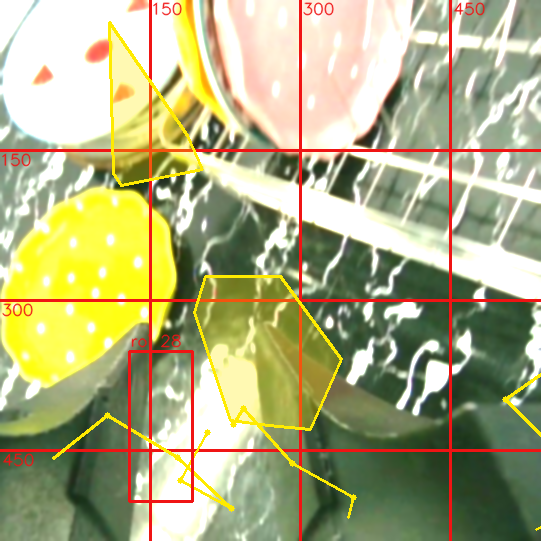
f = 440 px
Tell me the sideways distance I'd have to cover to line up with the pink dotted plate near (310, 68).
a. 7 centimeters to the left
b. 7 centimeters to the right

b.

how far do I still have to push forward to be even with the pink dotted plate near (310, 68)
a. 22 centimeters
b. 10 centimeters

a.

